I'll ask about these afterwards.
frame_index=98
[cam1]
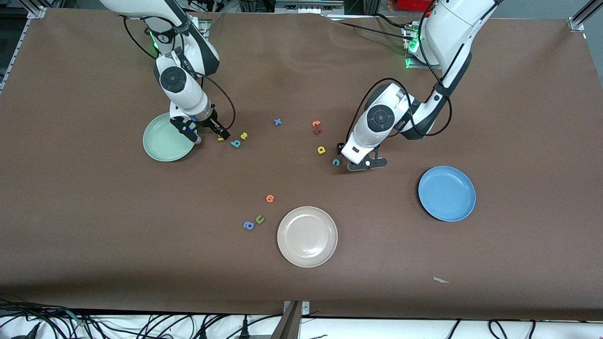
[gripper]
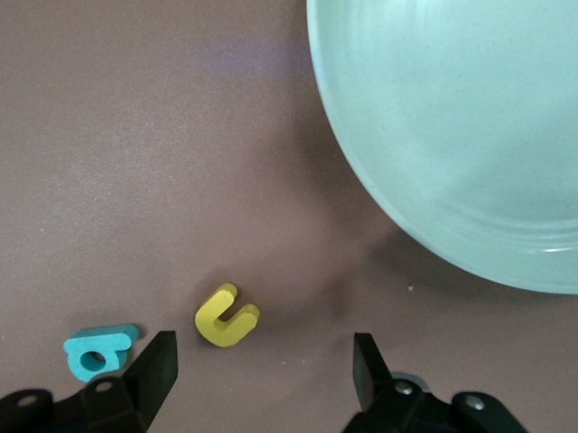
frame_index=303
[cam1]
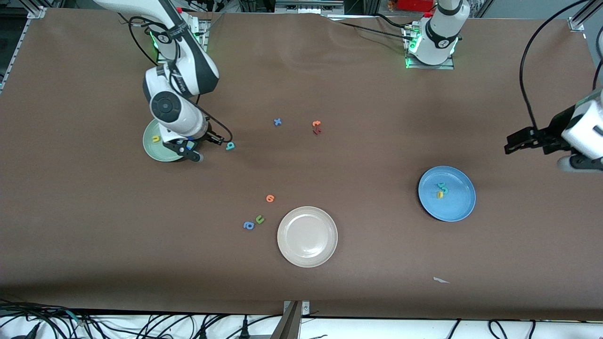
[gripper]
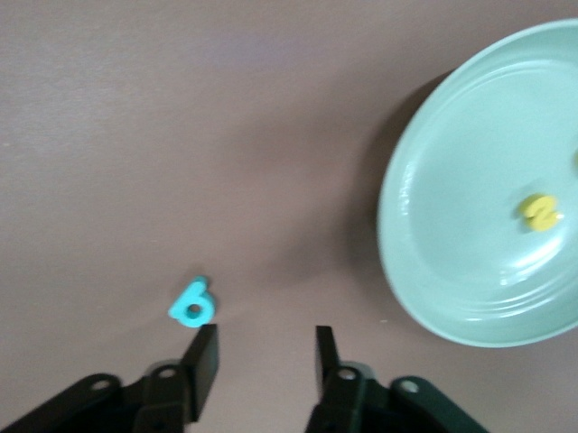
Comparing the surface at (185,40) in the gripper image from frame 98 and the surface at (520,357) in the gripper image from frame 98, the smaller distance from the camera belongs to the surface at (185,40) in the gripper image from frame 98.
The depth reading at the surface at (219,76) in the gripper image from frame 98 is 14cm.
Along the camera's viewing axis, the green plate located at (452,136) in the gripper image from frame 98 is 14cm out.
